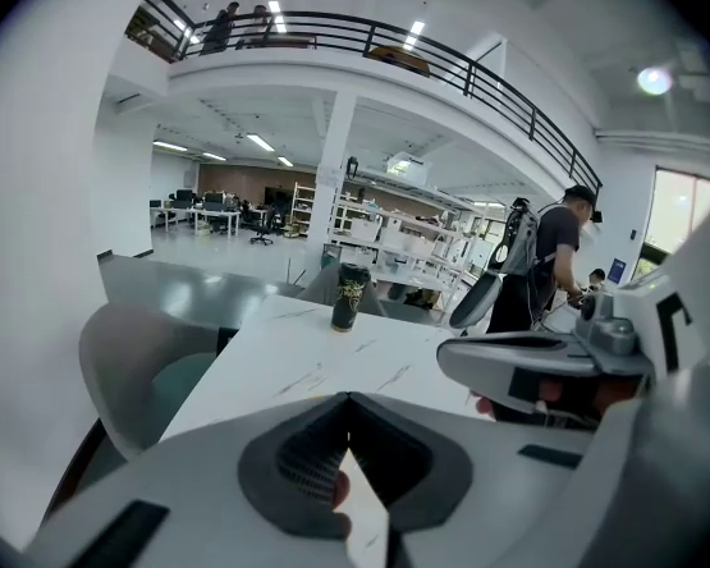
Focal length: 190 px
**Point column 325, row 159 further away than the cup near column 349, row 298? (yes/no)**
yes

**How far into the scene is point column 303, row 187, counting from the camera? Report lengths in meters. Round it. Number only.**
5.2

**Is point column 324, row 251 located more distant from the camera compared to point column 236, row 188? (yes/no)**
no

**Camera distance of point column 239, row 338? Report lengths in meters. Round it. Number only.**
0.4

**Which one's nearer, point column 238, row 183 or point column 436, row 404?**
point column 436, row 404

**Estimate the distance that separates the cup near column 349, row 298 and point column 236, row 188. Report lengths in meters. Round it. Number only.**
6.5

